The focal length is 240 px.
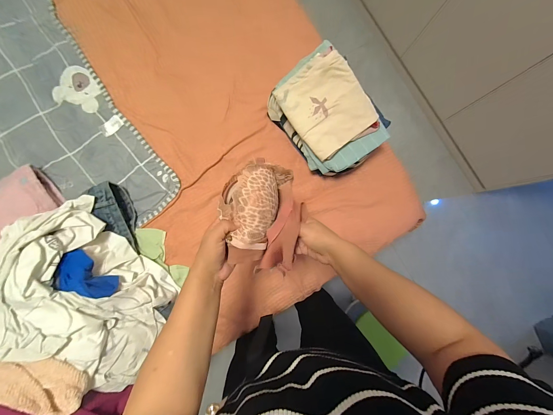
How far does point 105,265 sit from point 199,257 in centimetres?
41.4

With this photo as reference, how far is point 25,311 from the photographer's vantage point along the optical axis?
0.508 metres

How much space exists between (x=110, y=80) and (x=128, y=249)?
0.550m

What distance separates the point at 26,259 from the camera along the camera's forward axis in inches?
20.41

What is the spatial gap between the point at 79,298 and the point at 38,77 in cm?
73.9

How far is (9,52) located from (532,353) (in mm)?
2605

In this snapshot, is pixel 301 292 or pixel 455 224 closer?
pixel 301 292

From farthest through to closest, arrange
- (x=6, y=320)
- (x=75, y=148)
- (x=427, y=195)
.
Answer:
(x=427, y=195), (x=75, y=148), (x=6, y=320)

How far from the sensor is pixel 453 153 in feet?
4.617

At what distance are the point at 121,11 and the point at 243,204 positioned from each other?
3.065 ft

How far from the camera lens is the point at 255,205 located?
15.18 inches

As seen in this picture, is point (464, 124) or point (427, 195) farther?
point (427, 195)

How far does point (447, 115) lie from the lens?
4.439 feet

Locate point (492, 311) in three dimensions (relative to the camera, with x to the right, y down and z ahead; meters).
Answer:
(1.251, 0.604, 1.395)

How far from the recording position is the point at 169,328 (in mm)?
336

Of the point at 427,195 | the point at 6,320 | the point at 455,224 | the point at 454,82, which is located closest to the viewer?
the point at 6,320

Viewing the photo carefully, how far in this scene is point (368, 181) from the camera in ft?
2.592

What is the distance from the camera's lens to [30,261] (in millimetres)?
520

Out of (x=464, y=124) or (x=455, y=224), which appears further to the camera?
(x=455, y=224)

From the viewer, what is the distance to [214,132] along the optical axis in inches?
31.18

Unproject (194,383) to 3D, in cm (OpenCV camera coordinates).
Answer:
(-11.1, 23.7, 32.4)

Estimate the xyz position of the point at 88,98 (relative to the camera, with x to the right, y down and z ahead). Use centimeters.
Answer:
(-59.9, -34.6, 76.8)

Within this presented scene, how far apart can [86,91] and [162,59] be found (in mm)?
264
